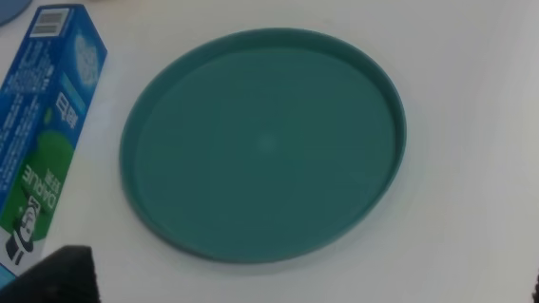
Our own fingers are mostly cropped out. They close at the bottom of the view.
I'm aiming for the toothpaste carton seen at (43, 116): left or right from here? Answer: left
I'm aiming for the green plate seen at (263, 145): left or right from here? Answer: left
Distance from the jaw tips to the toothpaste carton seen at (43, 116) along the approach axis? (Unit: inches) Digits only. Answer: 12.4
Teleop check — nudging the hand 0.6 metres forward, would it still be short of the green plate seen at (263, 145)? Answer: nope
